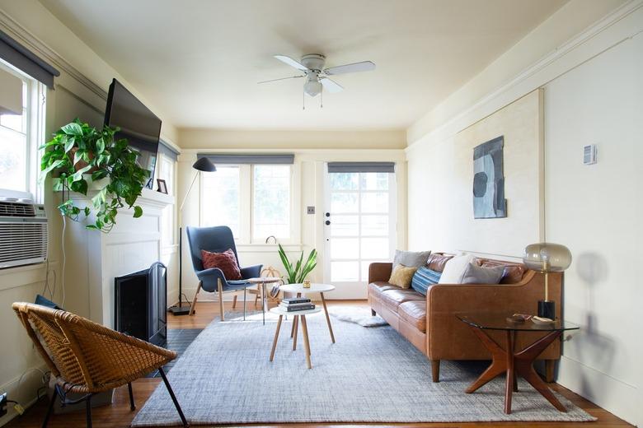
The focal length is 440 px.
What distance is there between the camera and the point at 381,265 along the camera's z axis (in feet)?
15.7

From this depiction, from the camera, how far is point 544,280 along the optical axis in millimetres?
2793

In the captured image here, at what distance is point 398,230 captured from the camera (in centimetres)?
606

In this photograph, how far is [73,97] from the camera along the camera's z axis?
309cm

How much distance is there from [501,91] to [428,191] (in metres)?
1.91

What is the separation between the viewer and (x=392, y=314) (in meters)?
3.64

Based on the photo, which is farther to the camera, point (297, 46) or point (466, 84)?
point (466, 84)

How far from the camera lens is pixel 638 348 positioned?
86.0 inches

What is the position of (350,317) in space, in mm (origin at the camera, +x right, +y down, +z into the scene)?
(310, 1097, 4688)

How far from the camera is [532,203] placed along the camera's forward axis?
9.95 ft

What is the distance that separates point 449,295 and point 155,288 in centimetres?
239

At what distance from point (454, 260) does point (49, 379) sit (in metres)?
2.66

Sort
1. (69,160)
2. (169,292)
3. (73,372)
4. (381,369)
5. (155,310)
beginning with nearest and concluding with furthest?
1. (73,372)
2. (69,160)
3. (381,369)
4. (155,310)
5. (169,292)

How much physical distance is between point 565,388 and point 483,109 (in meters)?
2.24

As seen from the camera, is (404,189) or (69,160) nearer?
(69,160)

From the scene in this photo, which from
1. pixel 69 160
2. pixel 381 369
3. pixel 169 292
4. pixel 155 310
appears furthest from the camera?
pixel 169 292

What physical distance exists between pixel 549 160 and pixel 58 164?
2983 mm

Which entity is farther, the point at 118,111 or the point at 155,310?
the point at 155,310

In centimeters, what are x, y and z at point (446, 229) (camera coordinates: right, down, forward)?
(130, 16, 461)

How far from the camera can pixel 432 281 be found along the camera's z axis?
12.1 ft

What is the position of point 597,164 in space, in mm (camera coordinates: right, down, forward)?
(1529, -277, 2451)

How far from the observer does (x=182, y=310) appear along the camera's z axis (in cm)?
511

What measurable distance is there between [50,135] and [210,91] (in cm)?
187
